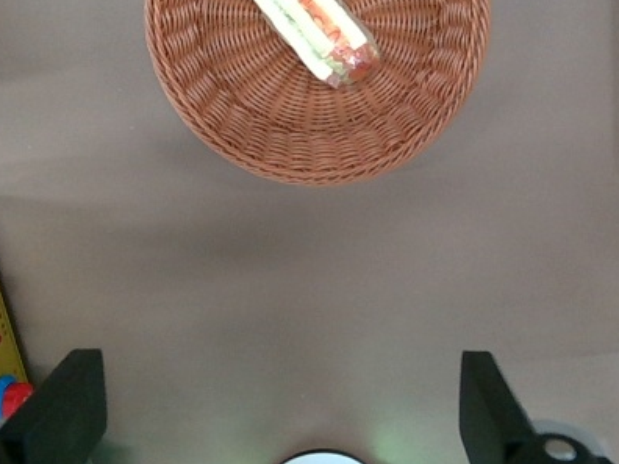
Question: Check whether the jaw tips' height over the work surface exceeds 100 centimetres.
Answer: No.

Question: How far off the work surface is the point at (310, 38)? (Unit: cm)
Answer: ~11.7 centimetres.

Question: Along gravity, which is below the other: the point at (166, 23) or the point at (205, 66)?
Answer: The point at (205, 66).

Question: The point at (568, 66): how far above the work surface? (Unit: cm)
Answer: ~0.0 centimetres.

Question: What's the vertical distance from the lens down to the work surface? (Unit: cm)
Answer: ~58.2 centimetres.

